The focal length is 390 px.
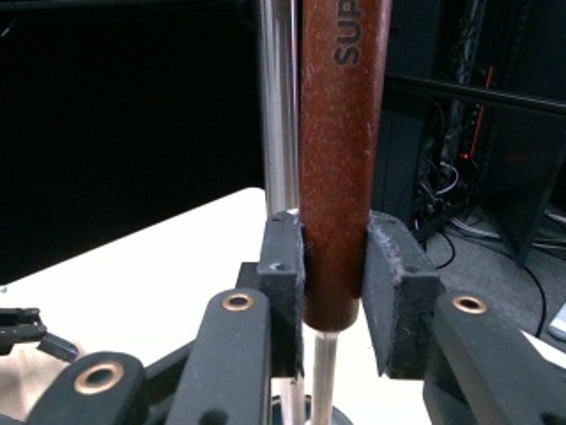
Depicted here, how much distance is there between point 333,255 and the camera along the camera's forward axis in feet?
0.303

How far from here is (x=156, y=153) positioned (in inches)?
52.34

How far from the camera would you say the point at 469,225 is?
1.809 m

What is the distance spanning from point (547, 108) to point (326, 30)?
1051 mm

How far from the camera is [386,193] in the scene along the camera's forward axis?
1.604m

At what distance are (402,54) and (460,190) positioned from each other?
77.5 cm

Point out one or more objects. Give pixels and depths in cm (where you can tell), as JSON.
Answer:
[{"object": "handle", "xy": [342, 160], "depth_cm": 8.4}, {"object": "chrome pole", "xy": [276, 98]}]

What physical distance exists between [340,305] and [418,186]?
61.68 inches

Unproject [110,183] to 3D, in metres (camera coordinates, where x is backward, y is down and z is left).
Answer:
(-1.256, -0.095, 0.557)

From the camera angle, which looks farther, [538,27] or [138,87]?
[538,27]

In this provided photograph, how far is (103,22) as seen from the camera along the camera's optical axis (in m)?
1.091

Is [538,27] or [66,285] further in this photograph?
[538,27]

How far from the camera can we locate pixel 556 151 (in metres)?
1.200

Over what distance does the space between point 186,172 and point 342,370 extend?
3.784 feet

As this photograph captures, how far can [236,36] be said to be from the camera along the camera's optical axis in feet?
4.563

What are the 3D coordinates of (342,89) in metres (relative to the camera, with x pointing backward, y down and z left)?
(-0.079, -0.025, -0.012)

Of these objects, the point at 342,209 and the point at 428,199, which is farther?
the point at 428,199

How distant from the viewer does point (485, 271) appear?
5.100ft
